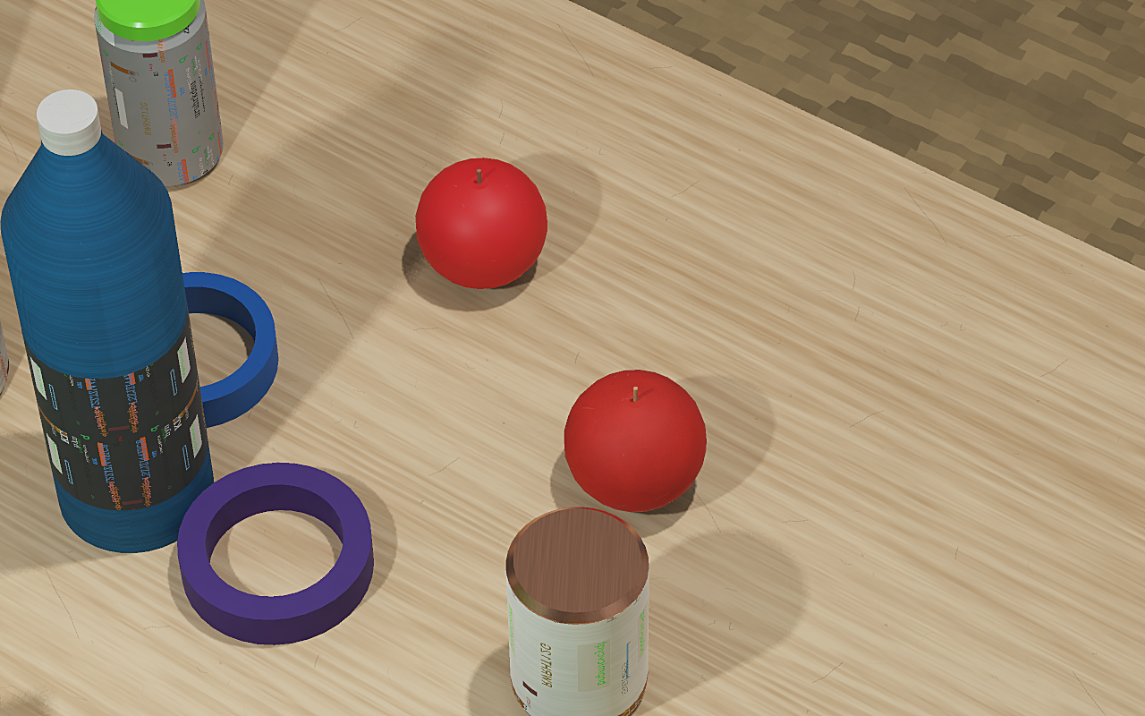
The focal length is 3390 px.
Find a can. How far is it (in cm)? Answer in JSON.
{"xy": [578, 614], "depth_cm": 172.4}
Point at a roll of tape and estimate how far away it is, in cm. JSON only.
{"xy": [286, 609], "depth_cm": 183.2}
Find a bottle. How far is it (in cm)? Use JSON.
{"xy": [106, 332], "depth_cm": 173.8}
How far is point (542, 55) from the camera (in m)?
2.126
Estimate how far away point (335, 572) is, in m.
1.847
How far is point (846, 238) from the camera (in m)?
2.027
